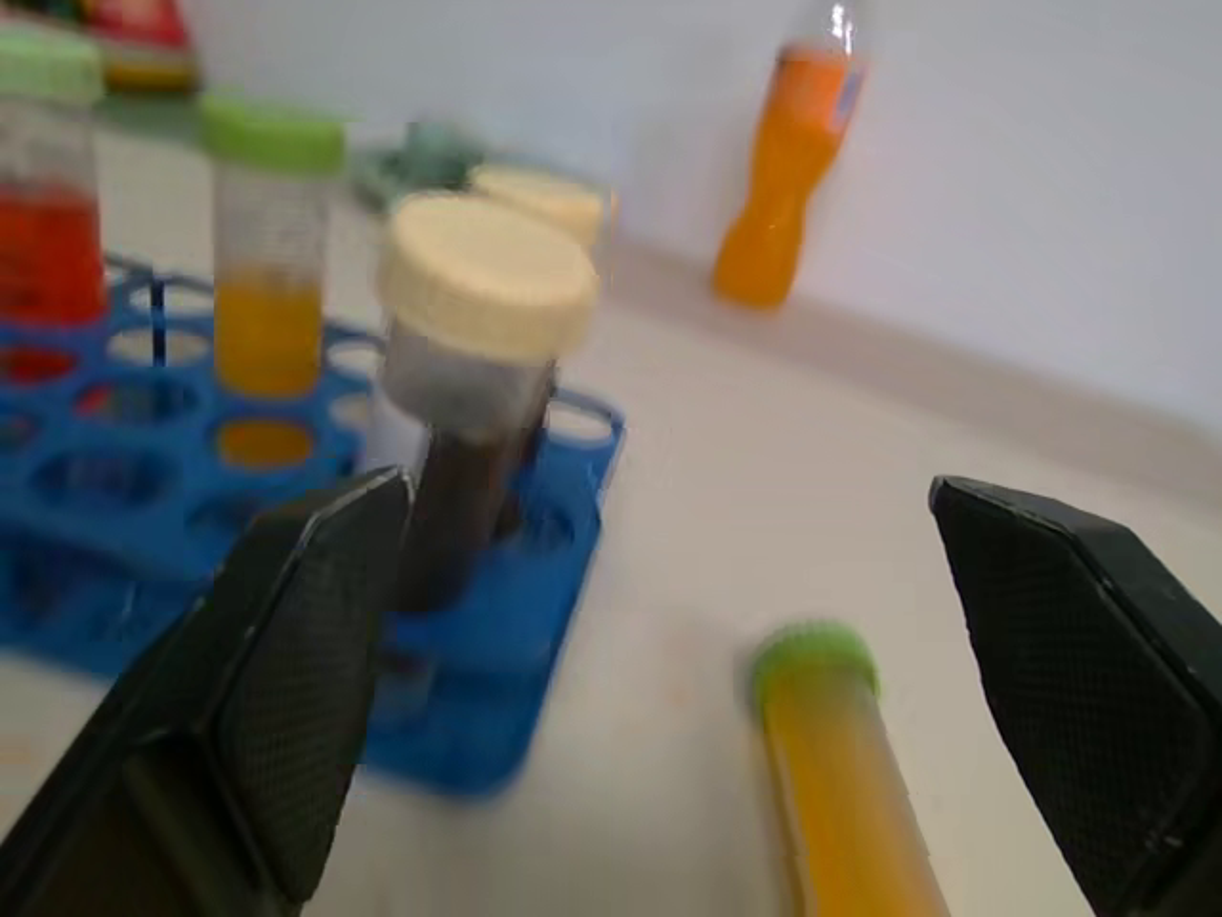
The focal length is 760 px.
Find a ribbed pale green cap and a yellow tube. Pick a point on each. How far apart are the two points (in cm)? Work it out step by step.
Ribbed pale green cap: at (260, 134), depth ~ 17.5 cm
Yellow tube: at (854, 849), depth ~ 15.9 cm
Gap in the image plane ~ 20.7 cm
Depth gap = 17.5 - 15.9 = 1.6 cm
Straight-line distance = sqrt(gap in the image plane**2 + depth gap**2) = sqrt(20.7**2 + 1.6**2) = 20.8 cm
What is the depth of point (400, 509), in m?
0.094
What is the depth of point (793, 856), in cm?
17.3
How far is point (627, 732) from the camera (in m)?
0.195
